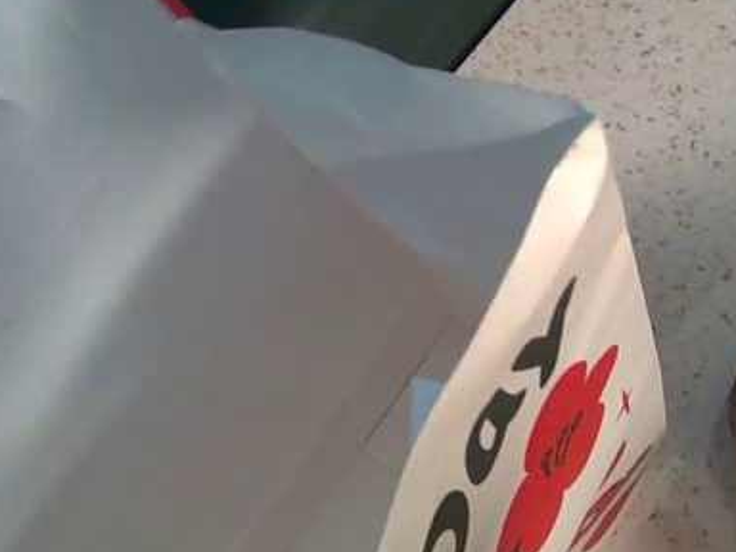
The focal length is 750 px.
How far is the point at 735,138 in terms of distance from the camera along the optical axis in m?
0.33

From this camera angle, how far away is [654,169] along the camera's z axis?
338mm

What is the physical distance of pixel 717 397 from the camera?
297 mm

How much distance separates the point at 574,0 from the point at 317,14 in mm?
143

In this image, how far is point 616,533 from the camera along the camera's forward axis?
29.3cm

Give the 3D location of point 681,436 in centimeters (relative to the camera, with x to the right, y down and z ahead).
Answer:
(12.6, 6.4, 29.6)

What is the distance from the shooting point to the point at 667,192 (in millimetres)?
332

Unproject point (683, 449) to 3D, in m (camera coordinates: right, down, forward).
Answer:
(0.126, 0.069, 0.295)

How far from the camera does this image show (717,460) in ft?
0.95

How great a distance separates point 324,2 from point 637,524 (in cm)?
24.4

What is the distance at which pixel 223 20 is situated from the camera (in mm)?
282

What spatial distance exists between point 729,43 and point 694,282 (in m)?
0.11

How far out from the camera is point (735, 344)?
302mm

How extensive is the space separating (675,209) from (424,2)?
14.5 centimetres
